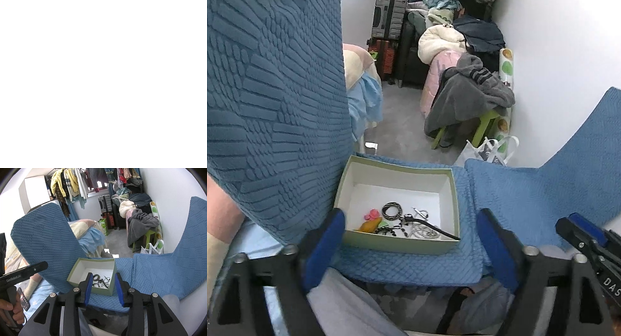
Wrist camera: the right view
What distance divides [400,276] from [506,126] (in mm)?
1025

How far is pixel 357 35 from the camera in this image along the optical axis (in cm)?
184.4

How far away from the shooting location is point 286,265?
63 mm

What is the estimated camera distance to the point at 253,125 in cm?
13.5

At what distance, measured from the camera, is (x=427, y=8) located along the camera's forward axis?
126.3 centimetres

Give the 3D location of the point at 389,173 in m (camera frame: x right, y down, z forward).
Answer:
(-0.057, 0.012, 0.459)

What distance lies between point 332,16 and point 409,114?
1.244m

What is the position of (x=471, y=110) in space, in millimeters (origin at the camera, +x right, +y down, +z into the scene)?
(280, -277, 898)

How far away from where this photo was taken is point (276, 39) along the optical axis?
0.439ft

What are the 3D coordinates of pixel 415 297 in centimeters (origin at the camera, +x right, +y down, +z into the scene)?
(1.1, 54.4, 68.3)

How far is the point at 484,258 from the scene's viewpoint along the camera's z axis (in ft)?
1.416

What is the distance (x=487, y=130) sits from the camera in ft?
3.475

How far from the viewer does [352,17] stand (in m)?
1.646

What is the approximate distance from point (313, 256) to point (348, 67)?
1.832ft

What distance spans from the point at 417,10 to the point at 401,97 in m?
0.823

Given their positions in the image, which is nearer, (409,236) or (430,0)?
(409,236)

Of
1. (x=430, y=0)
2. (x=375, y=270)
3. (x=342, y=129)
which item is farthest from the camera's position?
(x=430, y=0)

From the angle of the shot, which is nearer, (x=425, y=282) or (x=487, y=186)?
(x=425, y=282)

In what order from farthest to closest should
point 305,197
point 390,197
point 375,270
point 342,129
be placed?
point 390,197, point 342,129, point 375,270, point 305,197

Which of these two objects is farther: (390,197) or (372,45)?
(372,45)

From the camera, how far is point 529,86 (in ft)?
2.912

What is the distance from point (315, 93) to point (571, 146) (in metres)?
0.795

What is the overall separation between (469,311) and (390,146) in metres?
1.000
